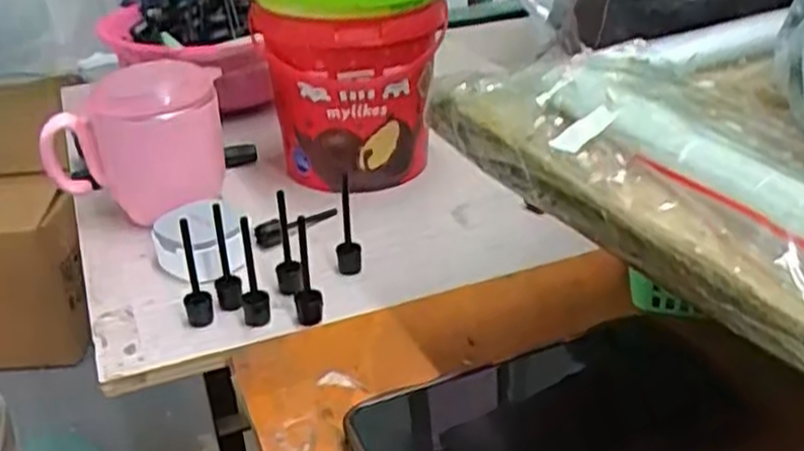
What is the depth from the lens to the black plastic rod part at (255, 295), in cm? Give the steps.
Edges: (246, 216), (256, 327)
Physical size across the line of sight ≈ 6.0 cm
Size in the image = √((256 − 246)² + (327 − 216)²) = 111 px
Focal length ≈ 800 px
Distance from the camera = focal length × physical size ÷ size in the image = 800 × 6.0 ÷ 111 = 43.2 cm
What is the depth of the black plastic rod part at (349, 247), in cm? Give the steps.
Edges: (347, 174), (346, 275)
Physical size across the line of sight ≈ 6.0 cm
Size in the image = √((347 − 346)² + (275 − 174)²) = 101 px
Distance from the camera = focal length × physical size ÷ size in the image = 800 × 6.0 ÷ 101 = 47.5 cm
